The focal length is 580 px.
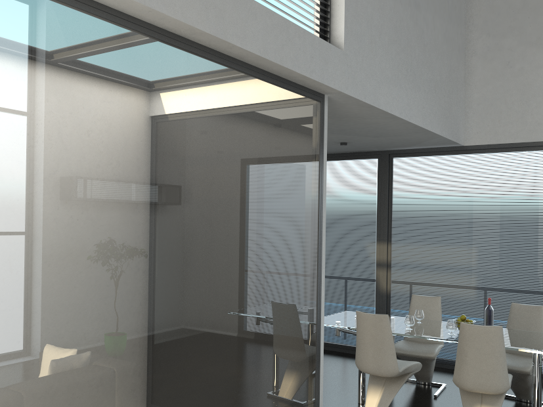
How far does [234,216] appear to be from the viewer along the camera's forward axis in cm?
342

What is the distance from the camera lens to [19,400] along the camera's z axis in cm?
222

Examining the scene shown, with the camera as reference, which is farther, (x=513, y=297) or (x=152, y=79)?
(x=513, y=297)

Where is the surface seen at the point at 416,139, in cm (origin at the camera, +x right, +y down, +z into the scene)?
(163, -72, 662)

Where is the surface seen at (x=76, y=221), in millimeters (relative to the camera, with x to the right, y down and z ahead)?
(-833, 77, 2462)

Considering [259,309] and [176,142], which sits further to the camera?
[259,309]

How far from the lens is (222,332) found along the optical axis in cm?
331

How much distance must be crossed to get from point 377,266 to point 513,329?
81.6 inches

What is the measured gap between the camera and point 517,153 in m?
6.80

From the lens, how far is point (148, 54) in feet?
9.30

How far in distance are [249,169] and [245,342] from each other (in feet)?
3.46

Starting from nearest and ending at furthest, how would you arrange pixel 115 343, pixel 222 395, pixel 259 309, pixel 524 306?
pixel 115 343, pixel 222 395, pixel 259 309, pixel 524 306

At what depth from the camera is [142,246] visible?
2789 mm

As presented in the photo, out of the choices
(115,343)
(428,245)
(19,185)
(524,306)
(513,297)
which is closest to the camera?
(19,185)

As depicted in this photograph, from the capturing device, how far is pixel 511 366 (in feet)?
17.8

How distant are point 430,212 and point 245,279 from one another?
172 inches

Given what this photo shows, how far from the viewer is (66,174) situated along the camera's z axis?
242 cm

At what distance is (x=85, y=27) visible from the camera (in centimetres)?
251

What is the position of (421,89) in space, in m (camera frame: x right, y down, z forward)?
(1.46, -1.11, 5.75)

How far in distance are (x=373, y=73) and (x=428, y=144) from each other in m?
2.52

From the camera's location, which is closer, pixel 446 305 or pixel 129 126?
pixel 129 126

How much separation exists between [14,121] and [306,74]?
6.84ft

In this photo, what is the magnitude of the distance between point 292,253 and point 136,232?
1.47 m
